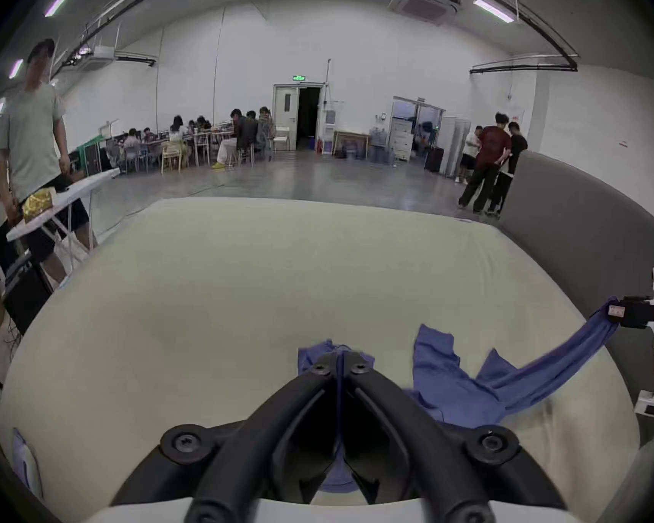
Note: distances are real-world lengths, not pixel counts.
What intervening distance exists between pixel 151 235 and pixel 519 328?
126.7 cm

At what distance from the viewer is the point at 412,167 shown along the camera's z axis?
583.2cm

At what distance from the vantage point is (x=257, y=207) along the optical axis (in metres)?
0.918

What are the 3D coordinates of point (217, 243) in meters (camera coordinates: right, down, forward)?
(-0.359, -0.059, 0.653)

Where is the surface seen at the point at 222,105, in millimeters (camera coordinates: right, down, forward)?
(-3234, -4753, 5028)

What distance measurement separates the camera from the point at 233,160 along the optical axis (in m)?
3.945

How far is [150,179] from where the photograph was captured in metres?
3.316

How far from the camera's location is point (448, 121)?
191.47 inches

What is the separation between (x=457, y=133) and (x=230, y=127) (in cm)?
581.5

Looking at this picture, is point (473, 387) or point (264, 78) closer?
point (473, 387)

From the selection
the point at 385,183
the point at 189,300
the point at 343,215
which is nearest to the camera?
the point at 189,300

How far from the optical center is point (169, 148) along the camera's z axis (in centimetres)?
347.6

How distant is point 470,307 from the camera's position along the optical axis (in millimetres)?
496

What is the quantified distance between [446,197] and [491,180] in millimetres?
1078

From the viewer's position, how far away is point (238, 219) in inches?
31.85

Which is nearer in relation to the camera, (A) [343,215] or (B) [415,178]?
(A) [343,215]

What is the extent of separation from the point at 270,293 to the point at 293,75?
687.3 centimetres

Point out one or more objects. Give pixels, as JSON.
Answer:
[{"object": "folding table", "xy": [64, 199]}]
